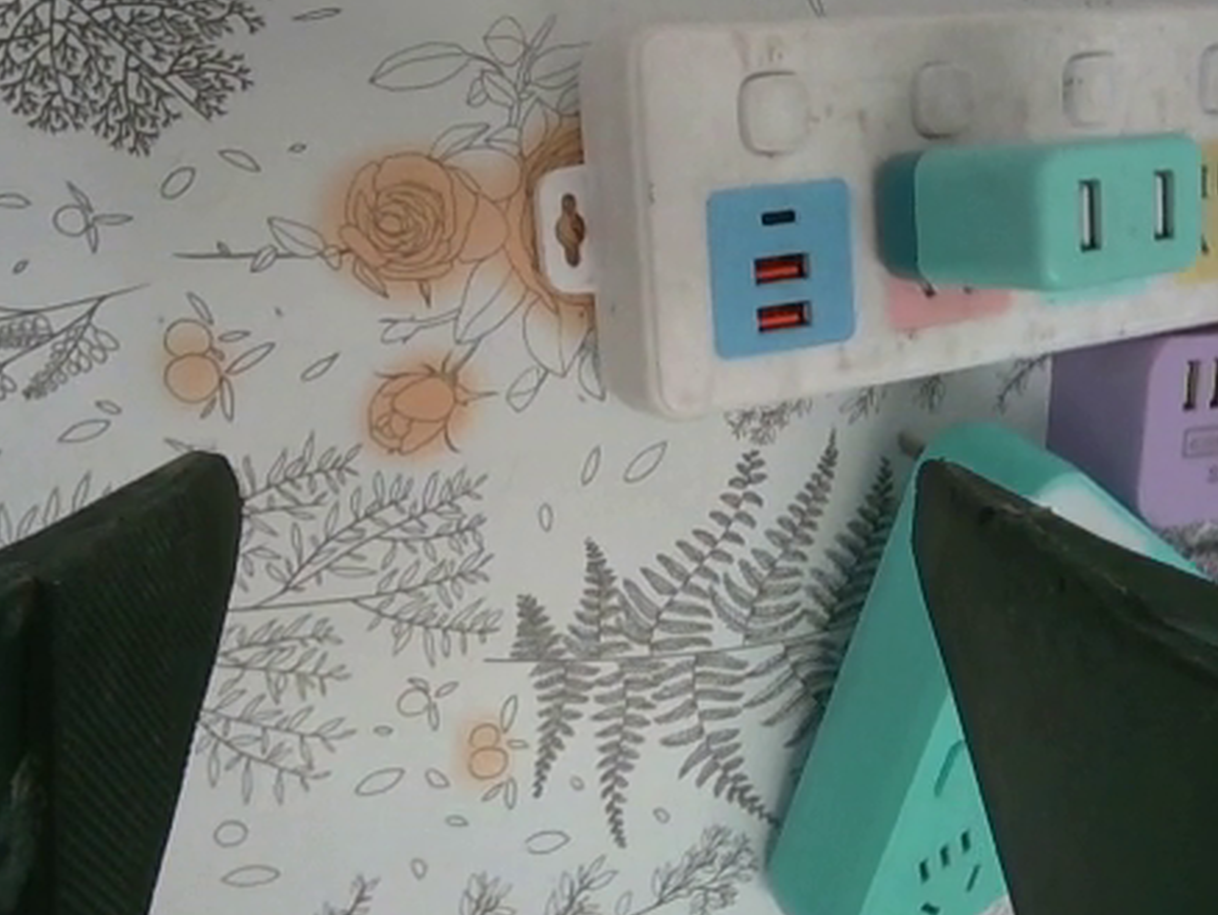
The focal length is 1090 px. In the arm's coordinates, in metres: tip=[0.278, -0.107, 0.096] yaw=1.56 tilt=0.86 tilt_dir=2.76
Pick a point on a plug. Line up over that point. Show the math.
Plug: at (1063, 215)
Where the gripper would land: (416, 400)
Offset right in the image ≈ 0.095 m
Offset up in the image ≈ 0.037 m
Image right, in the arm's axes = (cos(yaw), sin(yaw)) = (cos(1.56), sin(1.56)) = (0.011, 1.000)
Image up, in the arm's axes = (-sin(yaw), cos(yaw)) = (-1.000, 0.011)
Move = offset right * image right + offset up * image up = 0.095 * (0.011, 1.000) + 0.037 * (-1.000, 0.011) = (-0.036, 0.095) m
New position = tip + move = (0.278, -0.107) + (-0.036, 0.095) = (0.242, -0.012) m
Distance to move = sqrt((-0.036)^2 + 0.095^2) = 0.102 m
Lined up before the move (within 0.02 m)? 0.102 >= 0.02, so no
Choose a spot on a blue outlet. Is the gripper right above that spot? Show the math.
Blue outlet: at (780, 240)
Where the gripper would land: (416, 400)
Offset right in the image ≈ 0.068 m
Offset up in the image ≈ 0.034 m
Image right, in the arm's axes = (cos(yaw), sin(yaw)) = (cos(1.56), sin(1.56)) = (0.011, 1.000)
Image up, in the arm's axes = (-sin(yaw), cos(yaw)) = (-1.000, 0.011)
Move = offset right * image right + offset up * image up = 0.068 * (0.011, 1.000) + 0.034 * (-1.000, 0.011) = (-0.033, 0.068) m
New position = tip + move = (0.278, -0.107) + (-0.033, 0.068) = (0.245, -0.039) m
Distance to move = sqrt((-0.033)^2 + 0.068^2) = 0.076 m
Lined up (within 0.02 m)? 0.076 >= 0.02, so no
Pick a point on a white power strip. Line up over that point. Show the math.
White power strip: at (699, 109)
Where the gripper would land: (416, 400)
Offset right in the image ≈ 0.048 m
Offset up in the image ≈ 0.059 m
Image right, in the arm's axes = (cos(yaw), sin(yaw)) = (cos(1.56), sin(1.56)) = (0.011, 1.000)
Image up, in the arm's axes = (-sin(yaw), cos(yaw)) = (-1.000, 0.011)
Move = offset right * image right + offset up * image up = 0.048 * (0.011, 1.000) + 0.059 * (-1.000, 0.011) = (-0.058, 0.049) m
New position = tip + move = (0.278, -0.107) + (-0.058, 0.049) = (0.220, -0.058) m
Distance to move = sqrt((-0.058)^2 + 0.049^2) = 0.076 m
Lined up before the move (within 0.02 m)? 0.076 >= 0.02, so no
